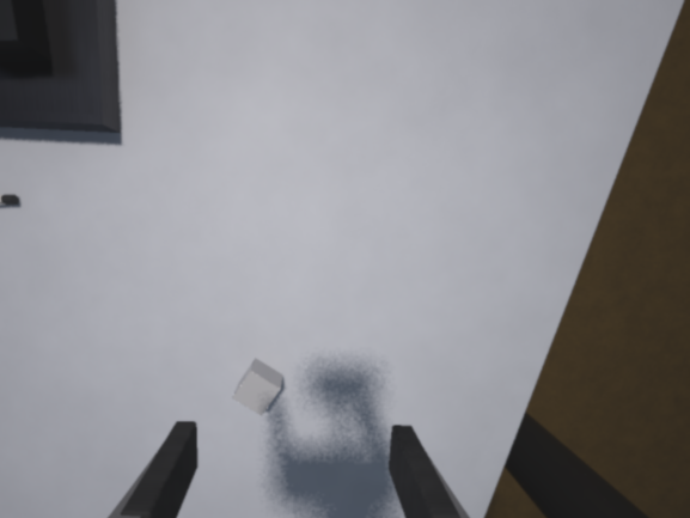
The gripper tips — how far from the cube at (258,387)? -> Distance is 6.8 in.
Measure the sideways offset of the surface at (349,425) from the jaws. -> It comes to 1.9 in right.
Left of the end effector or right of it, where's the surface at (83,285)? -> Confirmed: left.
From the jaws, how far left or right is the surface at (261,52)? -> It comes to 1.1 in left.
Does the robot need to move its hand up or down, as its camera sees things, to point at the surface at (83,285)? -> Move up in the image.
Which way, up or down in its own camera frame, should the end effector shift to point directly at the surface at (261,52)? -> Should be up.
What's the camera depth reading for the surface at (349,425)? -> 13.2 in, roughly.
